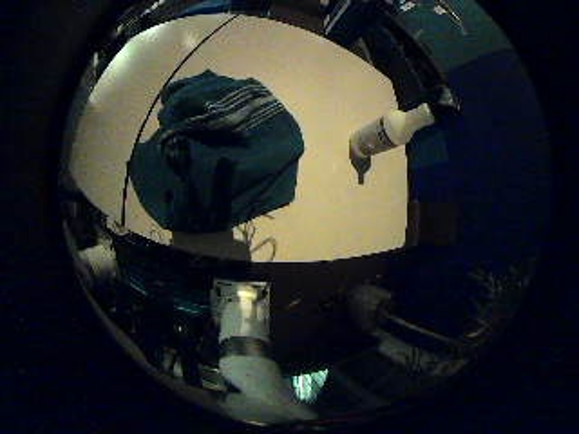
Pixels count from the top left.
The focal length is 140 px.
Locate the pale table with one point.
(326,217)
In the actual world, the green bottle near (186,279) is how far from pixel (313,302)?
not visible
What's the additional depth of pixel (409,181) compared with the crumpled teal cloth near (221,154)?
about 45.6 inches
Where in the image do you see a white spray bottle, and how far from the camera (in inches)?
(391,131), 9.8 inches
